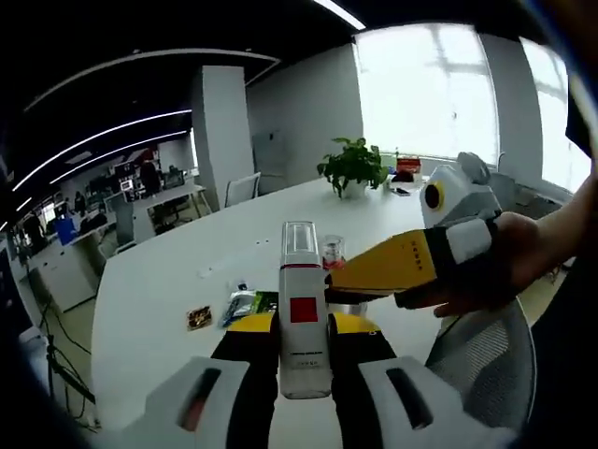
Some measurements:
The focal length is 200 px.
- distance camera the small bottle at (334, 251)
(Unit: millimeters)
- 315 mm
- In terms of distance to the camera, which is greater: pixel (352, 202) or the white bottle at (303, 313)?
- pixel (352, 202)
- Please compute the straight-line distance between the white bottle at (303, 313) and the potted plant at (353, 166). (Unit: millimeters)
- 960 mm
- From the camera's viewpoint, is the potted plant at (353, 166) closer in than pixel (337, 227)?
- no
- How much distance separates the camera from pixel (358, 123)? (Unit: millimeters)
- 2319 mm
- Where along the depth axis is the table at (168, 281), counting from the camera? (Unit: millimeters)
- 508 mm
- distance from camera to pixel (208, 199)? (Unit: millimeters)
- 2970 mm
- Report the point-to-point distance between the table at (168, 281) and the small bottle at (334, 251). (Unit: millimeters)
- 537 mm
